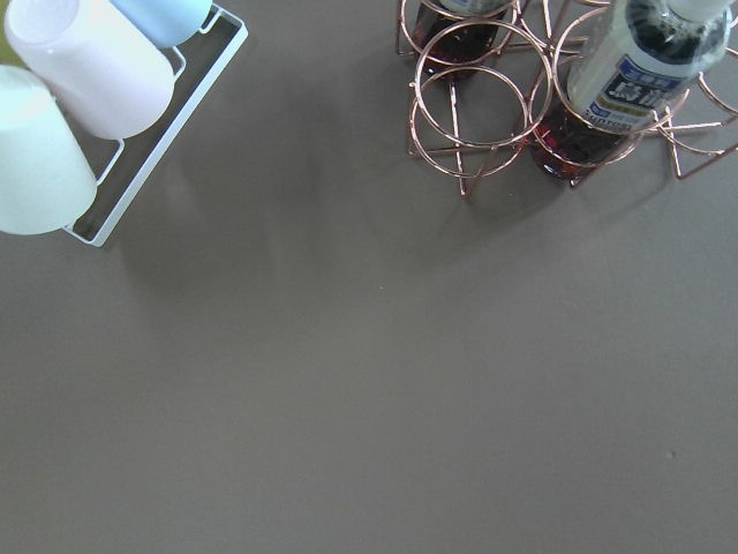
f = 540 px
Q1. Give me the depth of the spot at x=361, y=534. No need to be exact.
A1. I'd say 41 centimeters.

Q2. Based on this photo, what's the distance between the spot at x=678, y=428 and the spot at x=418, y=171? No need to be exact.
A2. Roughly 29 centimeters in a straight line.

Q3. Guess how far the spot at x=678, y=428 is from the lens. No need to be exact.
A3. I'd say 41 centimeters.

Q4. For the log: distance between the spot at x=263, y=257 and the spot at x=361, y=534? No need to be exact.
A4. Approximately 23 centimeters.

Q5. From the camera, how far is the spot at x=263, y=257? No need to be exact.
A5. About 44 centimeters.

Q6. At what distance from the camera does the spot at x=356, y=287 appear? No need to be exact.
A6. Close to 44 centimeters.

